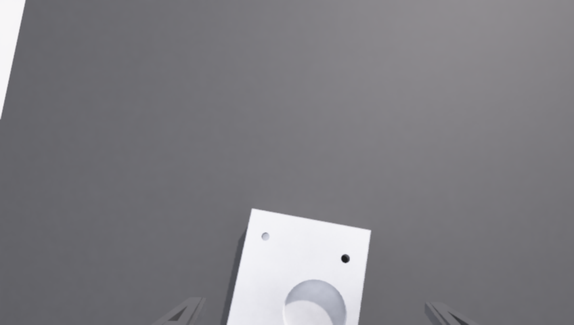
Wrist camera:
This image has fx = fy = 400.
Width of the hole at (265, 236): 4 mm
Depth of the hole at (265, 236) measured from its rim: 5 mm
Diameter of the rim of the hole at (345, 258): 5 mm
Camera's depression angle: 74 degrees
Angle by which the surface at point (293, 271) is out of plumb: 90 degrees
